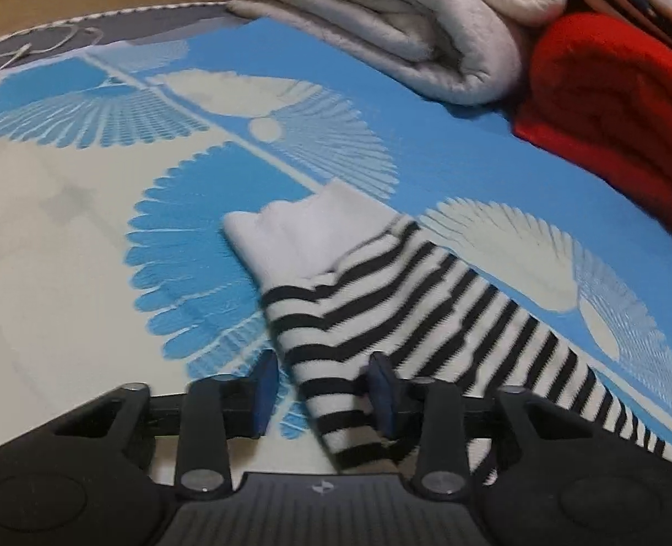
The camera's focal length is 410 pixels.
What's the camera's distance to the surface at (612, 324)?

About 0.280 meters

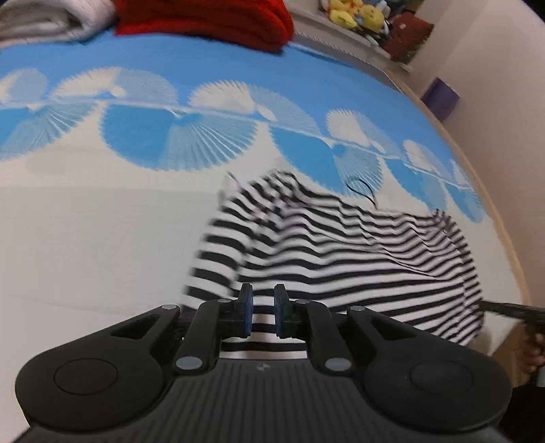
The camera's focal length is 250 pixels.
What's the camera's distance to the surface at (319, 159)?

About 0.452 meters

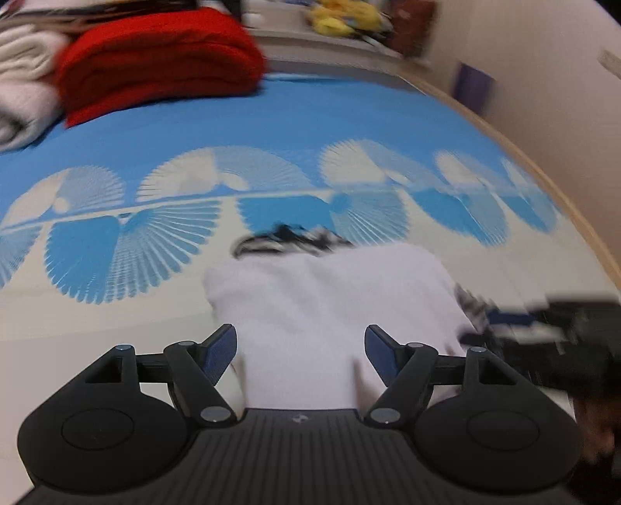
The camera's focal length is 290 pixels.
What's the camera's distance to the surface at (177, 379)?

About 0.073 meters

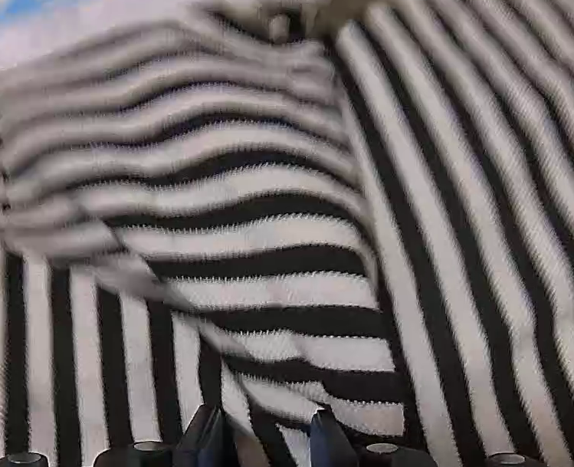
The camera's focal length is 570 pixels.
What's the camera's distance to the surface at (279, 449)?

About 0.144 meters

